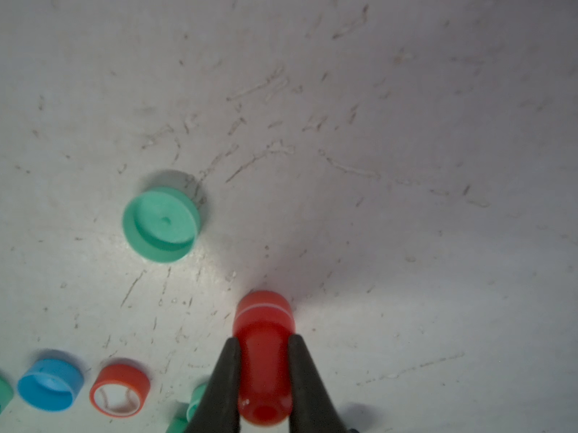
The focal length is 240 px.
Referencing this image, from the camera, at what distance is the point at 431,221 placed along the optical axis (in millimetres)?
102

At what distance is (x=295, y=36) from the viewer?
0.239ft

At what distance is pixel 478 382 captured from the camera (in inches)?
5.65

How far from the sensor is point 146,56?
2.72 inches

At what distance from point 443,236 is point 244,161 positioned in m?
0.084

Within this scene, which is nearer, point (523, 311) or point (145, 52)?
point (145, 52)

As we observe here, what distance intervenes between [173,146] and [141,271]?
5.2 centimetres

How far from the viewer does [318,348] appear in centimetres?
12.3

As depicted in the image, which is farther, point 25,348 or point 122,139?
point 25,348

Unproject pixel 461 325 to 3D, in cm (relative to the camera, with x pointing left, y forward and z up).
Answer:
(-8.0, 12.6, -4.8)

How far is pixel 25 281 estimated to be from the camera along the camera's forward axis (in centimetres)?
9.2

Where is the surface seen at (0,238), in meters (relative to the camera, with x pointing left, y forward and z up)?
(0.115, 0.084, -0.008)

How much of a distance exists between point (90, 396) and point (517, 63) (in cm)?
21.2

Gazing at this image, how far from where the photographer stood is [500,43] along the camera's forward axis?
0.267 ft

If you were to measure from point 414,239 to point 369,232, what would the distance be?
0.019 m

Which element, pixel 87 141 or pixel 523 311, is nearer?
pixel 87 141

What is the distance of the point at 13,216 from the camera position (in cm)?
8.1
